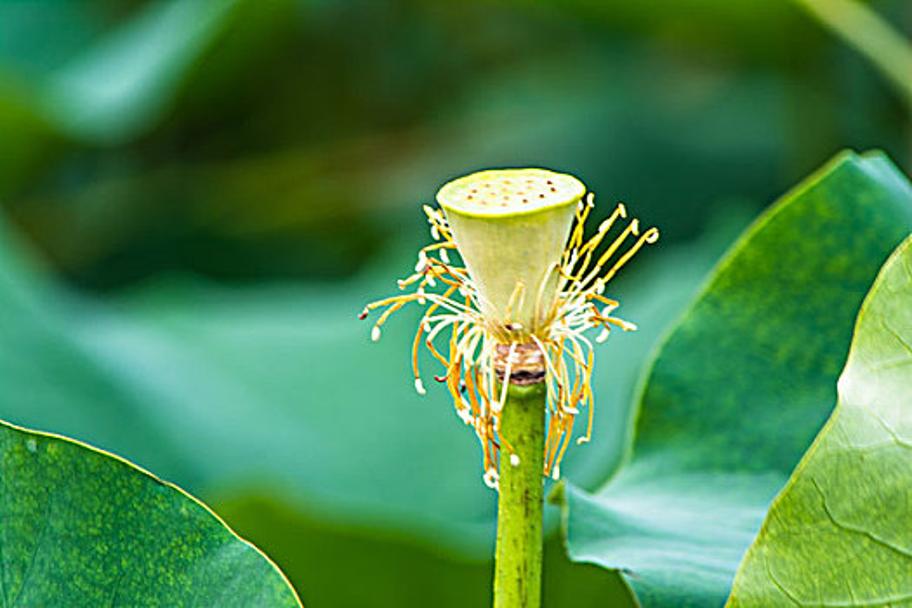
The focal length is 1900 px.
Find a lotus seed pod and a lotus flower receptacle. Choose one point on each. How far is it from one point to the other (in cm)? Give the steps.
Lotus seed pod: at (513, 238), depth ≈ 45.8 cm
Lotus flower receptacle: at (515, 297), depth ≈ 47.2 cm
Offset in the image plane ≈ 1.4 cm
Depth offset = 47.2 - 45.8 = 1.4 cm
Total distance = sqrt(offset in the image plane^2 + depth offset^2) = sqrt(1.4^2 + 1.4^2) = 2.0 cm
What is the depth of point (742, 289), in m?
0.60
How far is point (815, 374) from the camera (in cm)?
59.9
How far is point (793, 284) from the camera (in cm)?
59.7
